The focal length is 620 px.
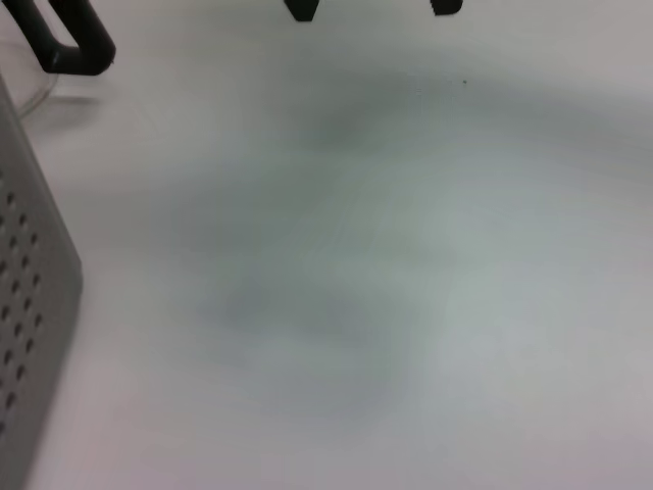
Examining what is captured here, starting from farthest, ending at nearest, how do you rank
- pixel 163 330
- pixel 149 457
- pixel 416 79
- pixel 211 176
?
pixel 416 79, pixel 211 176, pixel 163 330, pixel 149 457

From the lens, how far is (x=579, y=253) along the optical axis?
28.4 cm

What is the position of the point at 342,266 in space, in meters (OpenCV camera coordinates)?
(0.010, 0.008, 0.282)

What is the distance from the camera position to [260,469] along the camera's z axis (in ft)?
0.739

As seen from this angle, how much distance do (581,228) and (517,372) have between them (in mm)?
86

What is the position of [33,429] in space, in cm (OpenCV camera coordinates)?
(-9.9, 6.2, 21.7)

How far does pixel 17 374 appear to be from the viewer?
8.07 inches

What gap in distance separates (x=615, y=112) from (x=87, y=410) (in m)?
0.305

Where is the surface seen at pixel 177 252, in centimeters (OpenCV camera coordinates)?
(-6.6, 0.1, 28.9)

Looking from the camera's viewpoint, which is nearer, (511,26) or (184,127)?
(184,127)

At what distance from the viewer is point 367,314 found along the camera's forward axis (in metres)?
0.265

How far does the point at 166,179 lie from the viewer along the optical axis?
0.319 metres

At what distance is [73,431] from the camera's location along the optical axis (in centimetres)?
23.6

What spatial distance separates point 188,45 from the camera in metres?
0.394

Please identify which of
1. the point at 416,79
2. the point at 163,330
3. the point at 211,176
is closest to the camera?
the point at 163,330

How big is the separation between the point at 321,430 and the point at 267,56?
24.3 centimetres

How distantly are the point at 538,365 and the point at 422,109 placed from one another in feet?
0.535

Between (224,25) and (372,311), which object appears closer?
(372,311)

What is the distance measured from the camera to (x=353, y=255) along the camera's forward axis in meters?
0.285

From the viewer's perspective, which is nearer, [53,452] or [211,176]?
[53,452]

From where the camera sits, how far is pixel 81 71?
1.118 ft

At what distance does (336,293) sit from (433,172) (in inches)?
3.57

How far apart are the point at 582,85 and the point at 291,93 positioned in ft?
0.548
